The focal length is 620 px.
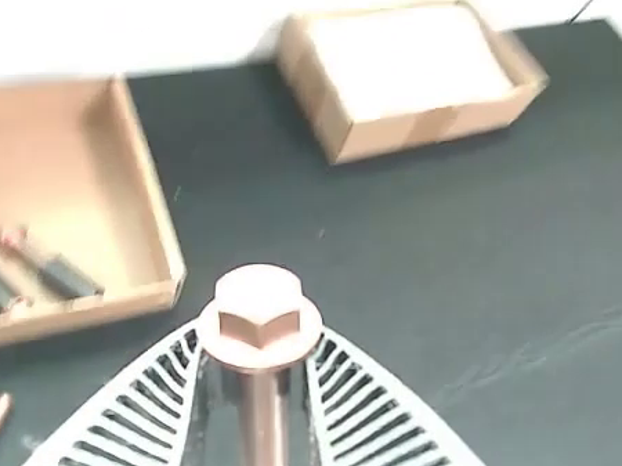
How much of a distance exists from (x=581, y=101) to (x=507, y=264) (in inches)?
12.01

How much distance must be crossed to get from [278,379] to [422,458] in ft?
0.117

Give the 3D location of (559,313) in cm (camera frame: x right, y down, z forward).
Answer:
(20.7, 6.7, 51.6)

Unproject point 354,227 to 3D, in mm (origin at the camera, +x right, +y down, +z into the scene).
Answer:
(37, -5, 535)

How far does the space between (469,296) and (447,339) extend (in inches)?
2.02

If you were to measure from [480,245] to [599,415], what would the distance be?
168mm

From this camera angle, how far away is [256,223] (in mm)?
516

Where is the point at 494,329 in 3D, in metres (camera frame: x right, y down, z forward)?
(0.146, 0.077, 0.492)

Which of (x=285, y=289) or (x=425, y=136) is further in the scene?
(x=425, y=136)

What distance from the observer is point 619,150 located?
68.6 cm

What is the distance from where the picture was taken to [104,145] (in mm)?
536

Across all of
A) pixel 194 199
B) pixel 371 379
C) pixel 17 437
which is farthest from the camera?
pixel 194 199

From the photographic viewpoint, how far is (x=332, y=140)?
0.582m

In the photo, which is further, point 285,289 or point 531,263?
point 531,263

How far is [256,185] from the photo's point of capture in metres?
0.545

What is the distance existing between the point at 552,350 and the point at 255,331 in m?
0.432

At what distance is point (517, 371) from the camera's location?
0.469m

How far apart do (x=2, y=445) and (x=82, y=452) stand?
12.87 inches

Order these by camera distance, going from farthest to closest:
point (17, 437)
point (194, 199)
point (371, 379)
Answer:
1. point (194, 199)
2. point (17, 437)
3. point (371, 379)

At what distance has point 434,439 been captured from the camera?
3.72 inches

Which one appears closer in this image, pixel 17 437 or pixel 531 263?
pixel 17 437

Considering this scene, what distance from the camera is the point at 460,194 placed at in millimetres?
590

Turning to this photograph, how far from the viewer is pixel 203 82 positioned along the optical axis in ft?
2.055
